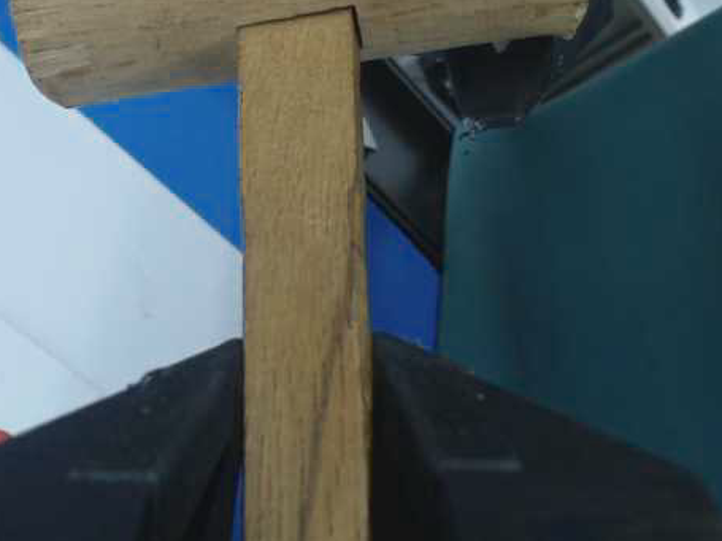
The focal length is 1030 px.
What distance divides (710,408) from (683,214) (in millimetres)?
112

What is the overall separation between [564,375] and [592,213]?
100 mm

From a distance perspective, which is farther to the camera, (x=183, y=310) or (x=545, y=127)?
(x=545, y=127)

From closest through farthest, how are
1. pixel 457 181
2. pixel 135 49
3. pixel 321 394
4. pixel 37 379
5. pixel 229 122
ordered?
1. pixel 321 394
2. pixel 135 49
3. pixel 37 379
4. pixel 229 122
5. pixel 457 181

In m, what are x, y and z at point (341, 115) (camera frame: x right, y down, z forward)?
(-0.003, -0.021, 0.142)

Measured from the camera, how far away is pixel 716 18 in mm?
581

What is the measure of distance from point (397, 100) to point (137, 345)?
0.370 metres

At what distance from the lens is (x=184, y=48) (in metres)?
0.154

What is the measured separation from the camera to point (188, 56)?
15.5 cm

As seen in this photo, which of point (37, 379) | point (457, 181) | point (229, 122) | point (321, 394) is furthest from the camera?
point (457, 181)

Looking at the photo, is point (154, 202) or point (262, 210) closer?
point (262, 210)

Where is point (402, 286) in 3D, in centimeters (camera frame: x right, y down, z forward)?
(2.5, 1.0, 63.3)

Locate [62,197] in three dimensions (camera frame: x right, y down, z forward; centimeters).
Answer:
(-12.8, -3.1, 43.9)

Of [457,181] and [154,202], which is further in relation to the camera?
[457,181]

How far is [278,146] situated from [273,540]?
0.053 metres

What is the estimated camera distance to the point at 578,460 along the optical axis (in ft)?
0.294

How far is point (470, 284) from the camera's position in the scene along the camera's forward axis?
2.039 ft

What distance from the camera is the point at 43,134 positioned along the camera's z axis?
1.471 ft

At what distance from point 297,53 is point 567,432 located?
0.073m

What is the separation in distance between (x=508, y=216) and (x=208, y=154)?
0.631ft

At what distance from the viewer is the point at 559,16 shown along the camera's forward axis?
15.3 centimetres

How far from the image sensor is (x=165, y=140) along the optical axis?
51.8 centimetres

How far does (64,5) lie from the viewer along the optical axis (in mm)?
152
